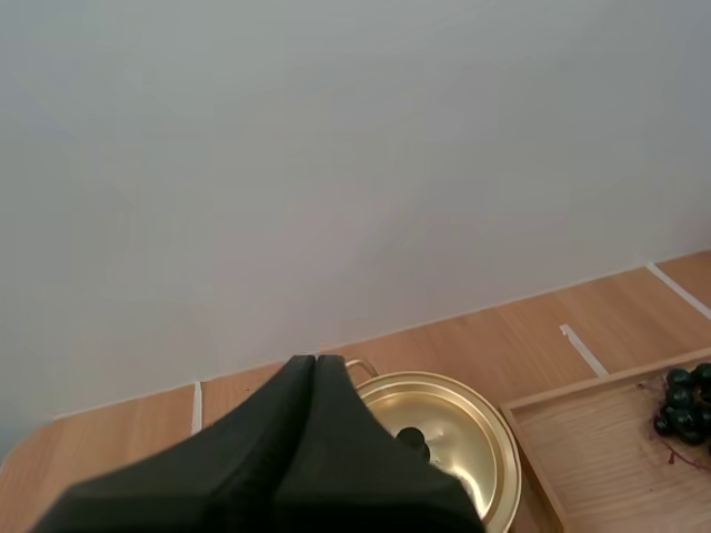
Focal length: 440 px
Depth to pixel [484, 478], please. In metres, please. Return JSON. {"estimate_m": 0.331}
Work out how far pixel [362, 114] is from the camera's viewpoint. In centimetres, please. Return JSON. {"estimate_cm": 37.2}
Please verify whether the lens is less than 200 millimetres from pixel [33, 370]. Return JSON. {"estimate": false}
